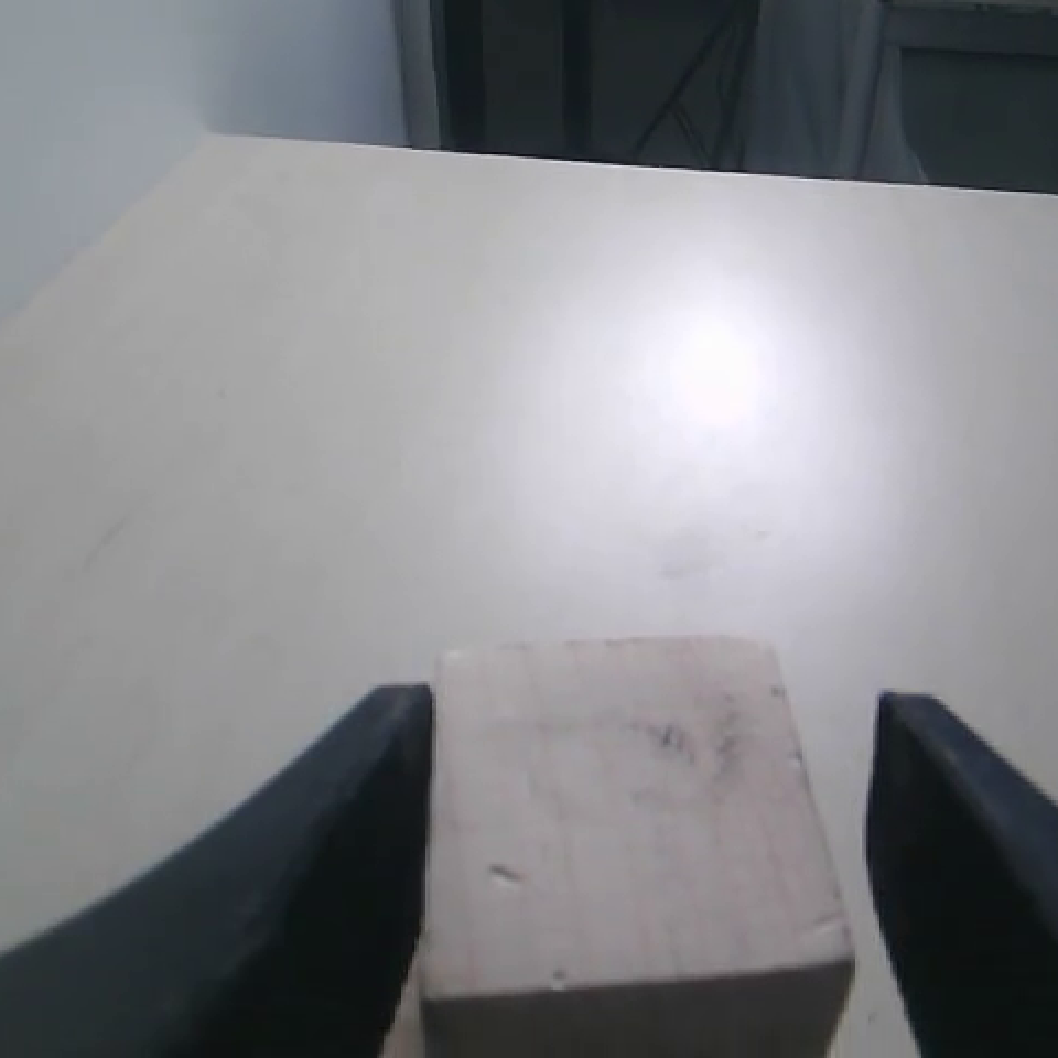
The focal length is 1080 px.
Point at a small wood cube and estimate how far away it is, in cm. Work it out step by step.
Pixel: (638, 893)
Edge pixels: (430, 848), (825, 848)
Size in the image = 825 - 430 = 395 px
Real size: about 3.7 cm
Distance from the camera = focal length * real size / size in the image = 1080 * 3.7 / 395 = 10.1 cm
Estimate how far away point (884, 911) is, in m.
0.113
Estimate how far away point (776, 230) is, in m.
0.766
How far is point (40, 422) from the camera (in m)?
0.543
